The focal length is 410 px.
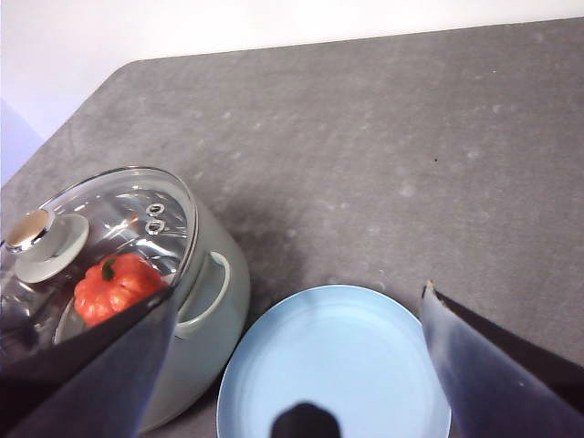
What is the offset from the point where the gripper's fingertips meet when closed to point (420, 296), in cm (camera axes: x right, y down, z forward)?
(11.7, 5.0, 26.6)

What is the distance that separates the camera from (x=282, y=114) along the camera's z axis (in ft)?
2.17

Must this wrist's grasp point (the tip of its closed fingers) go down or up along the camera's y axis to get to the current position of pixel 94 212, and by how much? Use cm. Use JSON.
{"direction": "up", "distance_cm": 3.2}

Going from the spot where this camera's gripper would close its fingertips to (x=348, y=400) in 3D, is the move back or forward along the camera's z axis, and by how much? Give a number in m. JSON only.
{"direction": "back", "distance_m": 0.055}

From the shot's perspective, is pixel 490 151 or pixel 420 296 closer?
pixel 420 296

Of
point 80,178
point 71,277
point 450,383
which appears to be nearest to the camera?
point 450,383

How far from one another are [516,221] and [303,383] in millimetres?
264

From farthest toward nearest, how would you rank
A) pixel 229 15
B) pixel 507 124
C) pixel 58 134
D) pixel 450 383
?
1. pixel 58 134
2. pixel 229 15
3. pixel 507 124
4. pixel 450 383

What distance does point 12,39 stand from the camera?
3.584 feet

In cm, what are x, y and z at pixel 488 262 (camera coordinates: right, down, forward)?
(18.2, 4.3, 39.8)

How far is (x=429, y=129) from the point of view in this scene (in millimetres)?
535

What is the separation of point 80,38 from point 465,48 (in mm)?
886

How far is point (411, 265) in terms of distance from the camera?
423 millimetres

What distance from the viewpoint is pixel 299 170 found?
1.857ft

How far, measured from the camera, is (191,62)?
0.90 m

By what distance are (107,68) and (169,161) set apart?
0.54 metres

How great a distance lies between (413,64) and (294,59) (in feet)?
0.76

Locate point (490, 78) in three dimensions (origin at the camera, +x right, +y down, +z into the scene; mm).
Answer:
(257, -188, 556)

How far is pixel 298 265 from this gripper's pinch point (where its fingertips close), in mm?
336

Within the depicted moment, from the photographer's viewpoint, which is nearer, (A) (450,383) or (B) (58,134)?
(A) (450,383)

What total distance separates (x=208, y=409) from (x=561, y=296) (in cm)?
39.0

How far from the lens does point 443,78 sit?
0.59m

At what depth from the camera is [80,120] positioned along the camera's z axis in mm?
886

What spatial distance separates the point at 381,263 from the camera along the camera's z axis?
436mm

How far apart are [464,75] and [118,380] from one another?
0.61 metres

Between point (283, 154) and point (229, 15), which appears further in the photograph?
point (229, 15)

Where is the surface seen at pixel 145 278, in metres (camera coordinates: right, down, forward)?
(-0.149, 0.059, 0.399)
